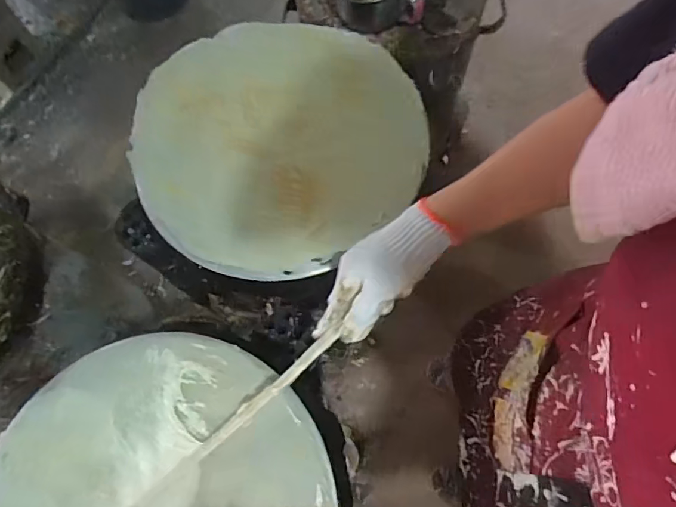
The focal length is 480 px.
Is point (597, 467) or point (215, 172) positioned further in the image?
point (215, 172)

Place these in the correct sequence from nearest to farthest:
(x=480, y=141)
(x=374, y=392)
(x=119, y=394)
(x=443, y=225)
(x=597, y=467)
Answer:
(x=597, y=467), (x=443, y=225), (x=119, y=394), (x=374, y=392), (x=480, y=141)

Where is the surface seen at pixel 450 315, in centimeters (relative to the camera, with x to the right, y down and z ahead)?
(35.2, 19.4, 148.3)

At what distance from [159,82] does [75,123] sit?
1.40 m

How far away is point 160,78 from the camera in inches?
26.75

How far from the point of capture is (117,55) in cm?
190.9

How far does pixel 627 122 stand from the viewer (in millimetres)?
231

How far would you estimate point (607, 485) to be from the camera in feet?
0.95

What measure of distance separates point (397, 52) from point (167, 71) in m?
0.44

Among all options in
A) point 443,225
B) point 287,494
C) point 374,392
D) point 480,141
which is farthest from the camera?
point 480,141

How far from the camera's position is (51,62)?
1791 mm

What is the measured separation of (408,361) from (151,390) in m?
1.02

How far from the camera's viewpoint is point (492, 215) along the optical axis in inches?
17.06

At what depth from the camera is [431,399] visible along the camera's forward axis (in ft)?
4.43

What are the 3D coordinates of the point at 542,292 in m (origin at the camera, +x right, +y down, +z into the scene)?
(0.254, 0.049, 0.591)

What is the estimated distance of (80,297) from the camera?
0.84 m

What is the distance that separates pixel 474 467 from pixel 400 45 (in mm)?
745

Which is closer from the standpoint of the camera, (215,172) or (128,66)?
(215,172)

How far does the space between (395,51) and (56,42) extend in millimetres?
1549

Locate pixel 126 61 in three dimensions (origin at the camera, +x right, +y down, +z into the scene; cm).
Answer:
(-85.4, -77.4, 191.5)

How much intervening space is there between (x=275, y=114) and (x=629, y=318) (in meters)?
0.52

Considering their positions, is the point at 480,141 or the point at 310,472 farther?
the point at 480,141

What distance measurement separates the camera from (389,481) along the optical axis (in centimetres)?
123.1
